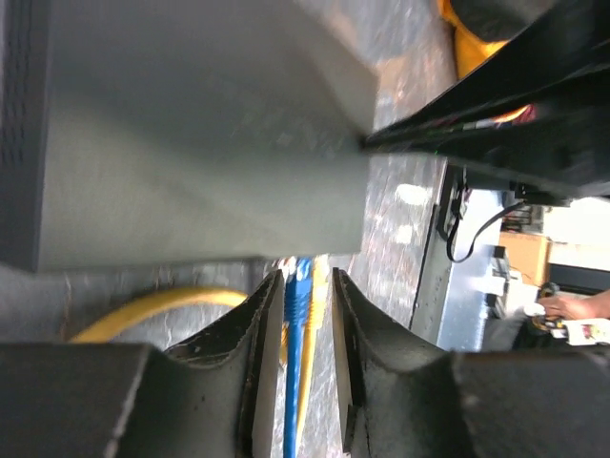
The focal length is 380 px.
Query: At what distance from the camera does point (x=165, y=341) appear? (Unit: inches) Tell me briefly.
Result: Estimated at 5.4 inches.
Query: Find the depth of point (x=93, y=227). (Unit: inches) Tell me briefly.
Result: I'd estimate 3.4 inches.
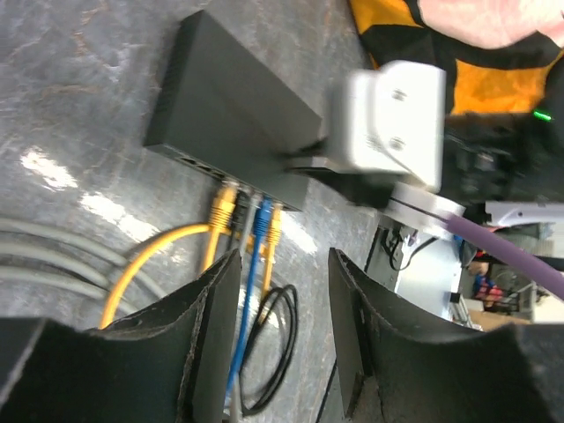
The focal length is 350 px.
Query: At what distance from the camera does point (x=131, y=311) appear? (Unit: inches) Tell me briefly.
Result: Estimated at 8.9 inches.
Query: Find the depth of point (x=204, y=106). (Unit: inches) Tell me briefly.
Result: I'd estimate 9.4 inches.
